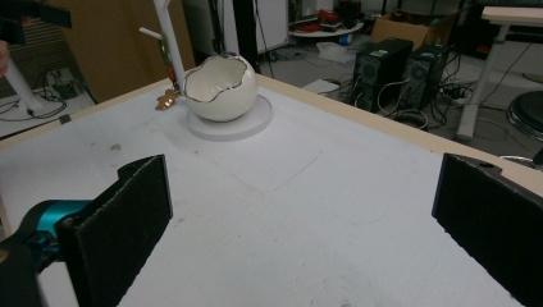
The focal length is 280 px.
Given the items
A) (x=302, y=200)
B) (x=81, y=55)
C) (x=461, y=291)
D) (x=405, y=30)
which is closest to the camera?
(x=461, y=291)

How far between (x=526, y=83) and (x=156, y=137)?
2.390 m

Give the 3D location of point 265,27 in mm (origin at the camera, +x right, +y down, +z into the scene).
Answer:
(-53, -1212, 2676)

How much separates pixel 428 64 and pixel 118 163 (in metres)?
1.627

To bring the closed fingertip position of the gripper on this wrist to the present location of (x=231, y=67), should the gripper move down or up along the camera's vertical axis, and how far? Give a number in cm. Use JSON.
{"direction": "up", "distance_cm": 16.8}

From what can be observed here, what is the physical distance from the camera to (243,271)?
29.9 cm

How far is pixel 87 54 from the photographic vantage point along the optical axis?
1.358m

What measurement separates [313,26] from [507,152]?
7.334 feet

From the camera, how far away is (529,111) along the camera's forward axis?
837 mm

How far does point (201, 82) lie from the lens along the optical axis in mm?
535

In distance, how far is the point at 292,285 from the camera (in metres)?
0.284

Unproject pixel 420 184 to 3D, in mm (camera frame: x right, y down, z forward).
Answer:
(206, 44, 382)

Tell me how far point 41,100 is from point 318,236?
247.1 centimetres

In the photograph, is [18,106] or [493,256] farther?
[18,106]

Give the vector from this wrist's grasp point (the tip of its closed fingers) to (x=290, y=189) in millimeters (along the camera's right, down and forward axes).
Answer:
(18, 45, 279)

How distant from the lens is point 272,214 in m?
0.359

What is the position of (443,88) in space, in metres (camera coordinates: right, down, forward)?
(1.126, -0.420, 1.805)

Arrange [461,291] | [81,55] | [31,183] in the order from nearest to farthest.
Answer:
[461,291] → [31,183] → [81,55]

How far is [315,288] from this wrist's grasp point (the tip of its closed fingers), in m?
0.216

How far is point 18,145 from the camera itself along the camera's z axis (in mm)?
534

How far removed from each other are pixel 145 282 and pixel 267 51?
269.3 centimetres

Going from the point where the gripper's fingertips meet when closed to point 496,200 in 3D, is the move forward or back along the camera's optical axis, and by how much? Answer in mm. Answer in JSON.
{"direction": "back", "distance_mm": 45}

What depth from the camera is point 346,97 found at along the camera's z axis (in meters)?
1.817

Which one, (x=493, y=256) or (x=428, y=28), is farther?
(x=428, y=28)

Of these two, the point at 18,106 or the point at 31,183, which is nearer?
the point at 31,183

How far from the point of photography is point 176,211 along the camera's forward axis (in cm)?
37.3

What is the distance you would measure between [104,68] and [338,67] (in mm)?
1877
